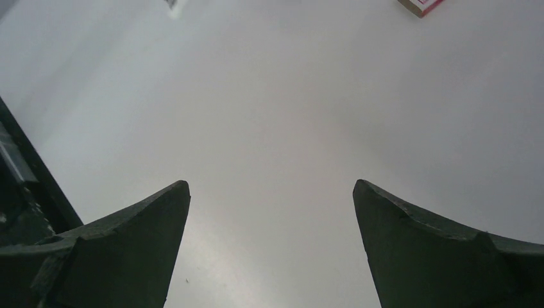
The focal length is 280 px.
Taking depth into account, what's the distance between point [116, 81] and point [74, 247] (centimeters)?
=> ~40.0cm.
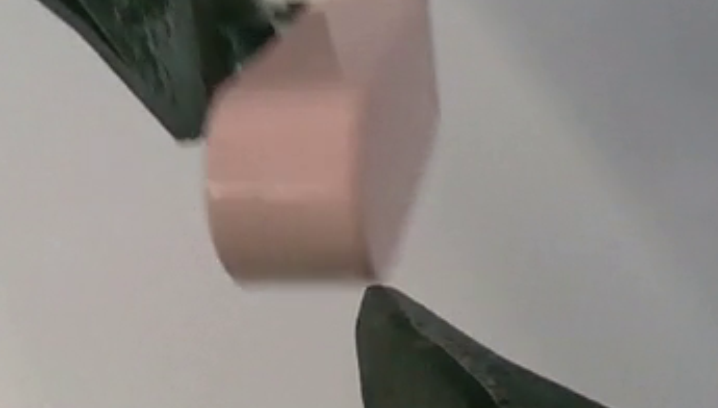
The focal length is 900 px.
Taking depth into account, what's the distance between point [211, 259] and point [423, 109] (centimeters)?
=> ~22.6cm.
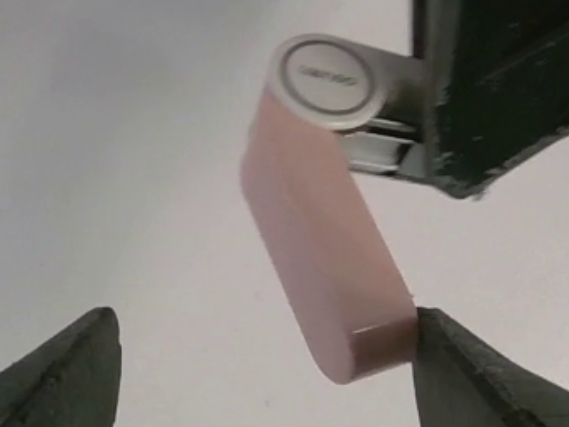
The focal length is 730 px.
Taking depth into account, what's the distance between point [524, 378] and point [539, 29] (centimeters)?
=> ~6.3cm.
